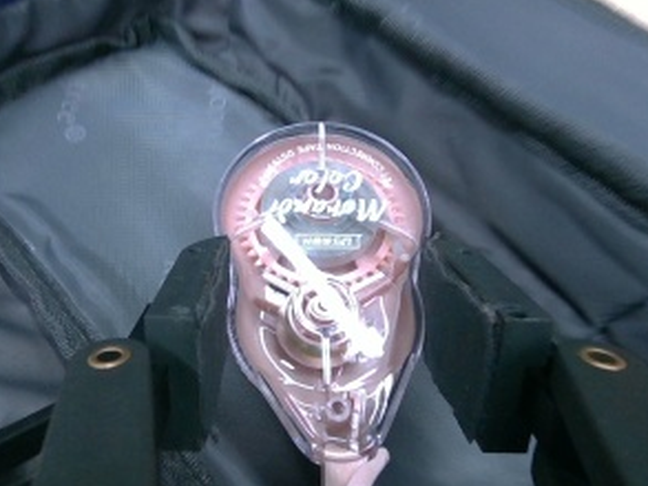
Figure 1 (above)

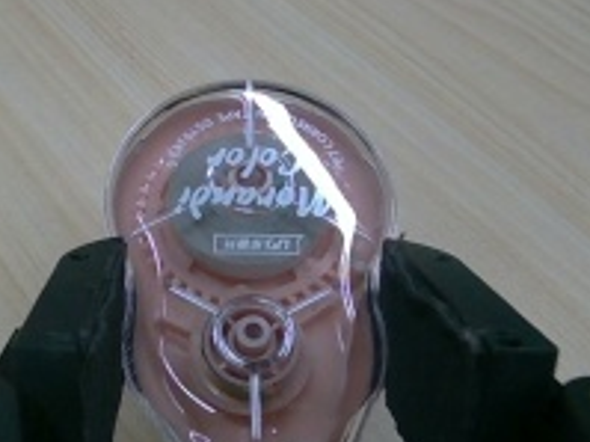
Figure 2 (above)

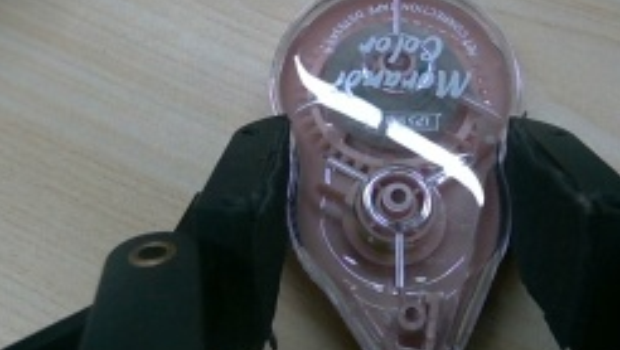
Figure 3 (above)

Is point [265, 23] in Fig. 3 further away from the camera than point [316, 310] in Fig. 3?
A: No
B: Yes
B
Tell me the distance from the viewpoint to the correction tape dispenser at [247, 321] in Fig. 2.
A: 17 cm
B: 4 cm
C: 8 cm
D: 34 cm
C
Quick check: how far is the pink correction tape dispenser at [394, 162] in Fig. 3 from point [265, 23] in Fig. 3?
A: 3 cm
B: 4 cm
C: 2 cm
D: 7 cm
D
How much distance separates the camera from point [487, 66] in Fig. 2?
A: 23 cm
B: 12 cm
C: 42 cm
A
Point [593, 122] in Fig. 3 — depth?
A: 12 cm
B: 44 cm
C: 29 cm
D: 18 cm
A
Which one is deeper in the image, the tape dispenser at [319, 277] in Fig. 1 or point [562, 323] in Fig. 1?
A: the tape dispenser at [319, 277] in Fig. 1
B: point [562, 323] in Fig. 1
B
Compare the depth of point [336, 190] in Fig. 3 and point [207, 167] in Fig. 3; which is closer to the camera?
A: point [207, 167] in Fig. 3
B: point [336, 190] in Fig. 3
B
